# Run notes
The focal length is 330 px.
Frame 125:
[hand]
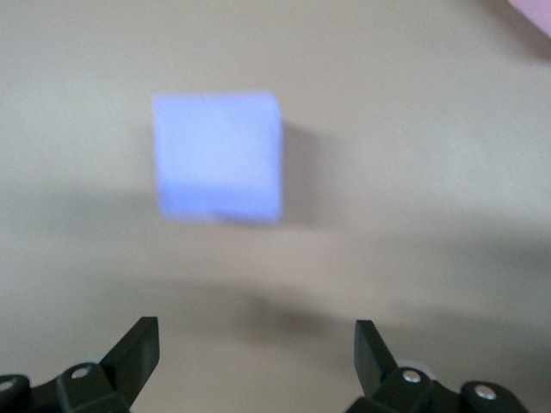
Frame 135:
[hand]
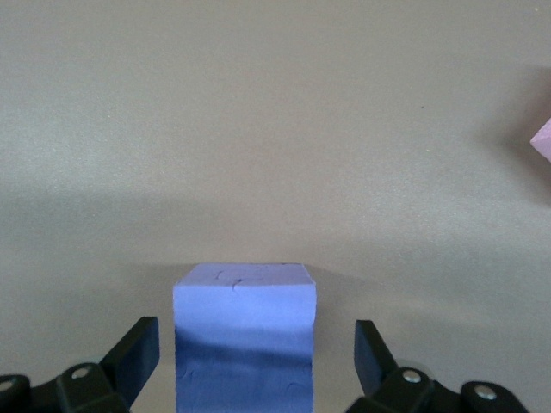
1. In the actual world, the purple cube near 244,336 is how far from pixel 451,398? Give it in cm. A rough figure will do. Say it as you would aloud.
Eight centimetres.
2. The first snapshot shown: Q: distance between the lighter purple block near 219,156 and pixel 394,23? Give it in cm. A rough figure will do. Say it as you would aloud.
Fifteen centimetres.
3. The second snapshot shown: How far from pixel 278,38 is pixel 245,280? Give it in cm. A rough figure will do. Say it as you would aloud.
Fourteen centimetres.
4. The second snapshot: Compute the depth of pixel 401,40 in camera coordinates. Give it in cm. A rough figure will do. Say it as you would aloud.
Twenty centimetres.
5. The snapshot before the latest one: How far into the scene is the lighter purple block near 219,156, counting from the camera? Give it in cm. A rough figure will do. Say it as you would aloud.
Seventeen centimetres.
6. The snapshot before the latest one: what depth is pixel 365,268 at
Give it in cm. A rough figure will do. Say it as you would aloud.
Twenty-two centimetres.
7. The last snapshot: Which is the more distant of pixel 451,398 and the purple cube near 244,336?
The purple cube near 244,336.
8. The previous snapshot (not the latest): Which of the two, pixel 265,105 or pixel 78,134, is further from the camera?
Pixel 78,134.
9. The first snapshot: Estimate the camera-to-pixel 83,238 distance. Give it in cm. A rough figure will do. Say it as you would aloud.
Twenty-three centimetres.
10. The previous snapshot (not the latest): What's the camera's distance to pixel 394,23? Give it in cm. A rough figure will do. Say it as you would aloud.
Twenty-one centimetres.
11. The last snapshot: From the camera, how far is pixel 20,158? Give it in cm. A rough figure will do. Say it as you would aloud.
Twenty centimetres.
